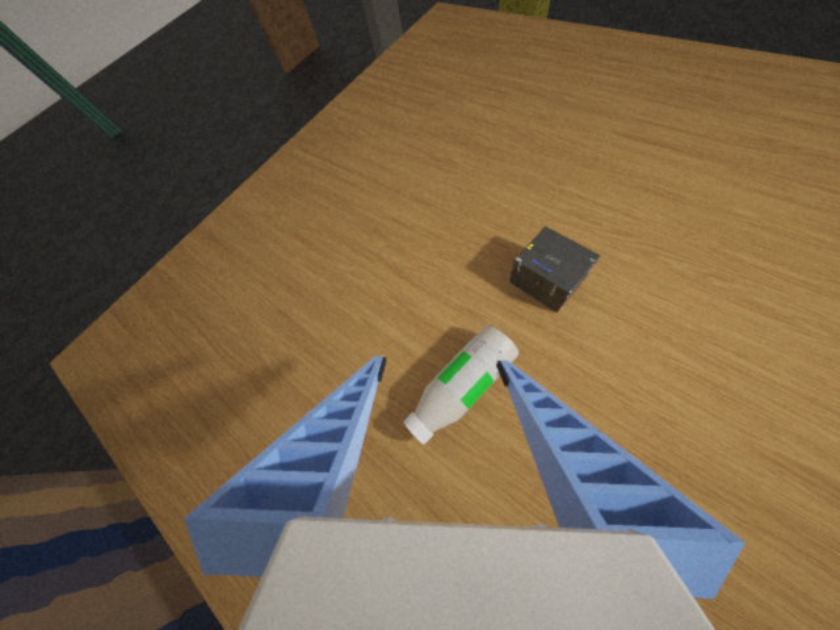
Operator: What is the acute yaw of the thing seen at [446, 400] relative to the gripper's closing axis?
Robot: 46 deg
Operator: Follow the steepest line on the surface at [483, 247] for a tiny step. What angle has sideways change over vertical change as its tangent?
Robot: 90 deg
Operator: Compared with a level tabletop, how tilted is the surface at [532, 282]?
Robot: 90 deg
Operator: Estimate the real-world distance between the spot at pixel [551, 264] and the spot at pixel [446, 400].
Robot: 18.1 cm
